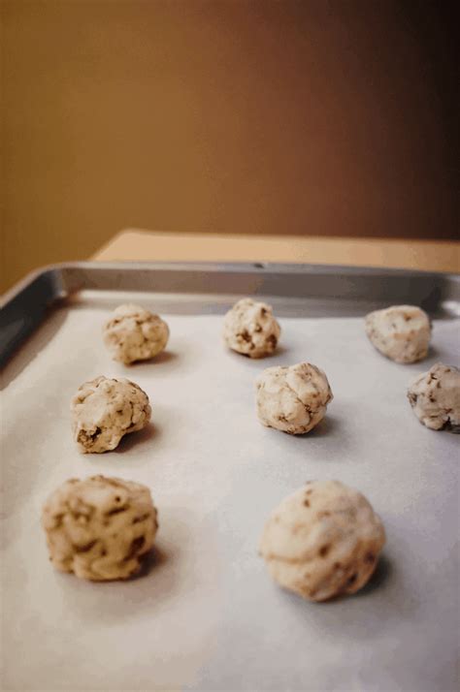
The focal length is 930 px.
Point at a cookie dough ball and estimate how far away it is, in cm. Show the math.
Pixel: (322, 541)
Endpoints: (270, 573), (373, 510)
Size in pixels = √((373 - 270)² + (573 - 510)²) = 121 px
Real size ≈ 4.1 cm
Distance = focal length × real size / size in pixels = 930 × 4.1 / 121 = 31.5 cm
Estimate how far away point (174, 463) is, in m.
0.380
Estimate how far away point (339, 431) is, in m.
0.399
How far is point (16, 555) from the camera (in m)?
0.337
